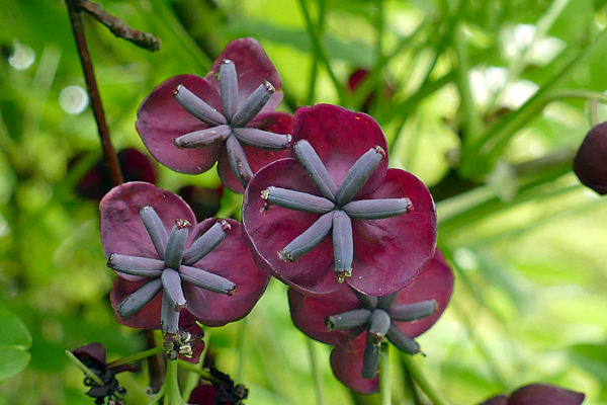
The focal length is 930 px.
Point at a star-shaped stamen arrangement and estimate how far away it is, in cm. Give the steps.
Position in the image: (334, 207)
Endpoints: (279, 251), (384, 156)
Span in pixels = √((384 - 279)² + (251 - 156)²) = 142 px
Actual span ≈ 2.0 cm
Depth = focal length · actual span / span in pixels = 930 · 2.0 / 142 = 13.1 cm
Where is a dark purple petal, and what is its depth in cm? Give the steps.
Position in the image: (230, 269)
Endpoints: (221, 325), (233, 220)
Span in pixels = √((233 - 221)² + (325 - 220)²) = 106 px
Actual span ≈ 1.5 cm
Depth = focal length · actual span / span in pixels = 930 · 1.5 / 106 = 13.2 cm
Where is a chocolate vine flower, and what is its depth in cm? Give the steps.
Position in the image: (340, 210)
Endpoints: (281, 159), (415, 274)
Span in pixels = √((415 - 281)² + (274 - 159)²) = 177 px
Actual span ≈ 2.5 cm
Depth = focal length · actual span / span in pixels = 930 · 2.5 / 177 = 13.1 cm
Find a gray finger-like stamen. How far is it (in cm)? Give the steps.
Position in the image: (297, 200)
Endpoints: (261, 193), (334, 208)
Span in pixels = √((334 - 261)² + (208 - 193)²) = 75 px
Actual span ≈ 1.0 cm
Depth = focal length · actual span / span in pixels = 930 · 1.0 / 75 = 12.4 cm
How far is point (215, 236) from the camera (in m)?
0.13
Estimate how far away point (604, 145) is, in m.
0.15
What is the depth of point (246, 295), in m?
0.14
